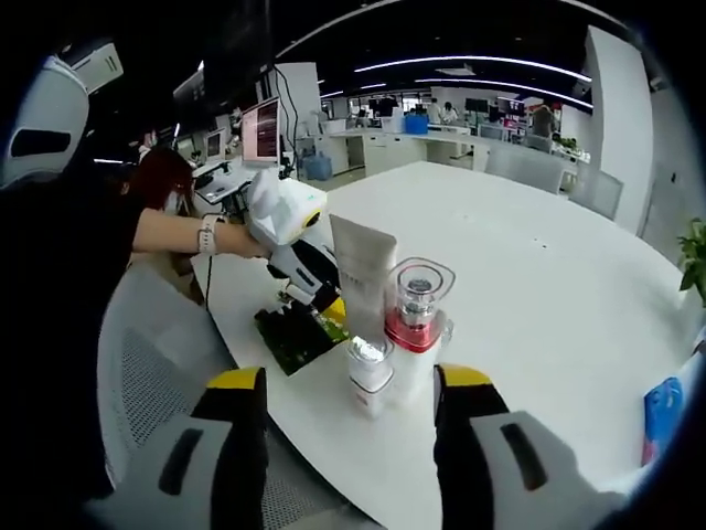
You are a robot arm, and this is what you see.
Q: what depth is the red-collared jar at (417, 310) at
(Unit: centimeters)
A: 13.8 cm
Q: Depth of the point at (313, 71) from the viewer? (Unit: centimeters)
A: 350.7 cm
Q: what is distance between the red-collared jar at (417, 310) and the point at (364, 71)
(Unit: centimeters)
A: 636.3 cm
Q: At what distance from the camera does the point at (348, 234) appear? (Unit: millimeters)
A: 158 mm
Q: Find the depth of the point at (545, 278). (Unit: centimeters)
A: 32.5 cm
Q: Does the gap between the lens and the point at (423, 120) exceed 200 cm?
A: yes
